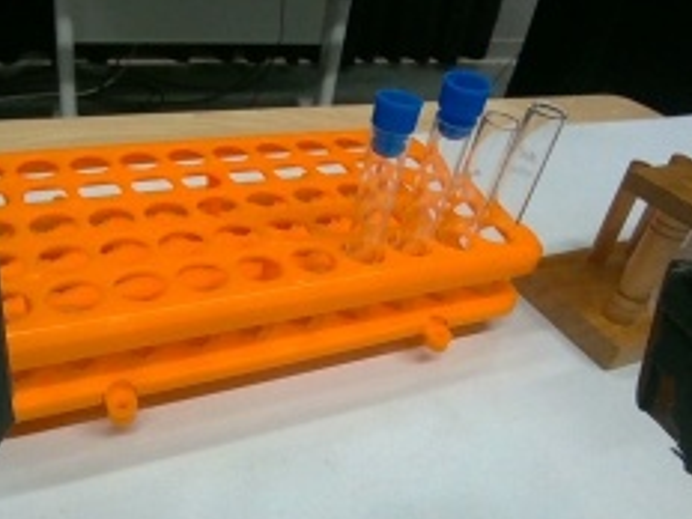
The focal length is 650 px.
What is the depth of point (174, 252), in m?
0.25
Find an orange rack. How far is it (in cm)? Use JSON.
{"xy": [180, 281], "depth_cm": 23.2}
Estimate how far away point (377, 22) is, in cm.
238.9
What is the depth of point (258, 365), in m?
0.25
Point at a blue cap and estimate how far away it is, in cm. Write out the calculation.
Position in the image: (466, 87)
Edge pixels: (448, 134), (472, 73)
Apparent size = sqrt((472 - 448)^2 + (134 - 73)^2) = 66 px
Physical size ≈ 2.2 cm
Depth = focal length * physical size / apparent size = 650 * 2.2 / 66 = 21.7 cm
